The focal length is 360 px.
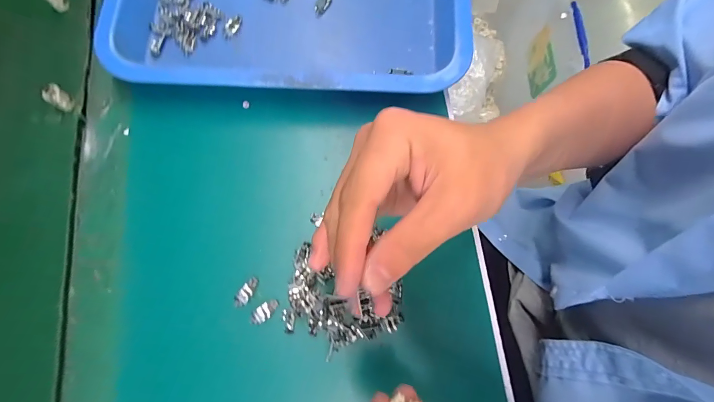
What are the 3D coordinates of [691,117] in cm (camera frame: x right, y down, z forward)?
(21.4, -5.3, 23.1)

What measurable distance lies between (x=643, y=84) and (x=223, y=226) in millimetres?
391

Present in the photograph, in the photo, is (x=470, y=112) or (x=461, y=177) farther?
(x=470, y=112)

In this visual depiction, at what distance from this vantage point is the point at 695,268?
19.8 centimetres

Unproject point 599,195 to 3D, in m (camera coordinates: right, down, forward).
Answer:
(0.219, -0.005, 0.327)

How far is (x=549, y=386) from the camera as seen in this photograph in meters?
0.310

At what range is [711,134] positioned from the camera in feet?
0.722

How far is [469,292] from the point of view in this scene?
0.352m

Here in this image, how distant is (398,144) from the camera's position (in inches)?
6.81

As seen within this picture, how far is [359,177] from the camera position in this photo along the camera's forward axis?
0.557 feet

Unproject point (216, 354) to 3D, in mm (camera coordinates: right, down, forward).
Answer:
(-138, 151, 355)

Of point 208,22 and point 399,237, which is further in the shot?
point 208,22

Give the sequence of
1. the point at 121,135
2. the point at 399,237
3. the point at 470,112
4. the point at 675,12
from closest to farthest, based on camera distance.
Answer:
the point at 399,237
the point at 675,12
the point at 121,135
the point at 470,112

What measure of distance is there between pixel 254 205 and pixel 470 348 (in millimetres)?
248

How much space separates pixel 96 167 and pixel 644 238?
461 millimetres

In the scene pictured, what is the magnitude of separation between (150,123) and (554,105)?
34.6 centimetres

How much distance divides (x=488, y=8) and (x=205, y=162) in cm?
93.6

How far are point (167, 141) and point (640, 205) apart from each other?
16.20 inches

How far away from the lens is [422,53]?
1.195 feet

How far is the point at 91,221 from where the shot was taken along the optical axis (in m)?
0.316

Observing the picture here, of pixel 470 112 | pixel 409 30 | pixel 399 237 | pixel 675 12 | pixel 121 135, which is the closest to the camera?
pixel 399 237

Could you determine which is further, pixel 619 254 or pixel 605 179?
pixel 605 179

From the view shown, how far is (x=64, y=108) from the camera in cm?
34.4
